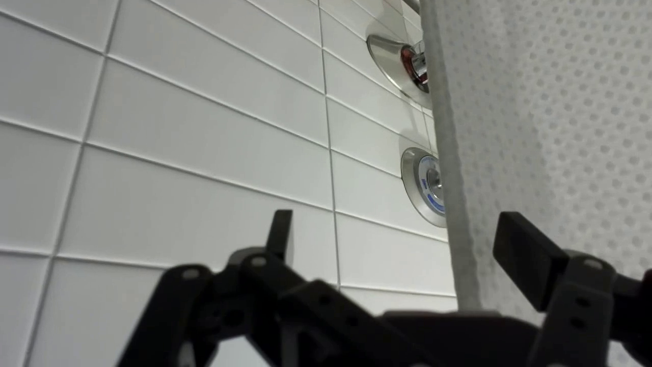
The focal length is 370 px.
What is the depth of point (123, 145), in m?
0.26
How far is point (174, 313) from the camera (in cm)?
9.0
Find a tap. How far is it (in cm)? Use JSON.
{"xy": [425, 185], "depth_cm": 50.8}
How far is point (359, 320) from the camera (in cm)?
8.3
